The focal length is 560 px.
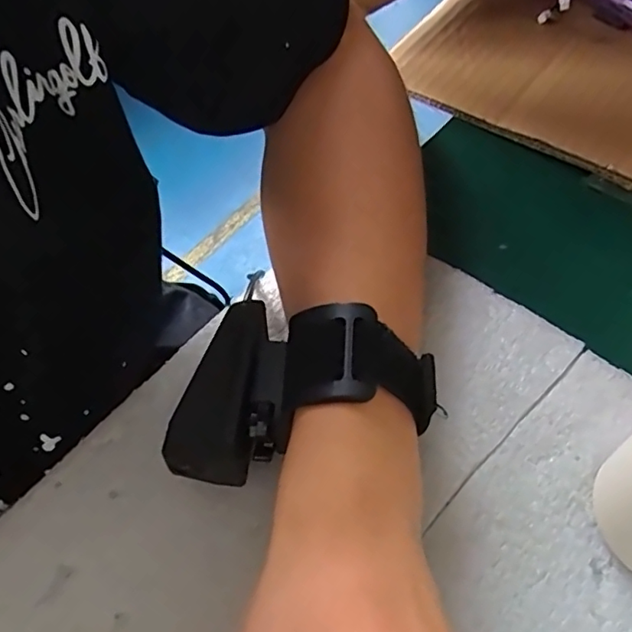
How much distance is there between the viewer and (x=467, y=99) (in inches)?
12.86

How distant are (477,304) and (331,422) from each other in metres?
0.113

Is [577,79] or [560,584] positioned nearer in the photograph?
[560,584]

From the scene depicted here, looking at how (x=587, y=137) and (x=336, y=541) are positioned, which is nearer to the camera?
(x=336, y=541)

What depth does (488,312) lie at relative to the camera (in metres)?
0.247

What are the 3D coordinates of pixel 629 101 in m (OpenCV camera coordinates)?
(0.176, -0.119, 0.313)

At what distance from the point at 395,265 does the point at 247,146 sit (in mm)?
1060

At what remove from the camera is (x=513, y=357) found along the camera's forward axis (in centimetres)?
23.1

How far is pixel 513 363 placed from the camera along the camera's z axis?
0.229 metres

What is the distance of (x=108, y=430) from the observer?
0.241m

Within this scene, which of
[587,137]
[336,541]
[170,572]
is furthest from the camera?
[587,137]

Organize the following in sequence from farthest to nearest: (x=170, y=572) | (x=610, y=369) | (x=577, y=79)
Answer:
(x=577, y=79) > (x=610, y=369) > (x=170, y=572)

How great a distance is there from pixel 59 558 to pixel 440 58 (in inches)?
13.10

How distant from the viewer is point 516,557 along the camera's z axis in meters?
0.190

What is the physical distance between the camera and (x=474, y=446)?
0.213 m

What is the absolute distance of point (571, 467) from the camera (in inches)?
8.06

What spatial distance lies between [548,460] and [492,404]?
1.21 inches

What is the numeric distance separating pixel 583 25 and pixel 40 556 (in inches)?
16.15

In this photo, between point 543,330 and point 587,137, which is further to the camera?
point 587,137

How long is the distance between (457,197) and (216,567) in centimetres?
24.7

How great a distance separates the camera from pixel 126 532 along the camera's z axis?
0.215 metres

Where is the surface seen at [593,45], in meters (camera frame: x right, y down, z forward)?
(0.167, -0.160, 0.341)

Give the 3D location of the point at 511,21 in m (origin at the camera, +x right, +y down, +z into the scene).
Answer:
(0.125, -0.185, 0.367)
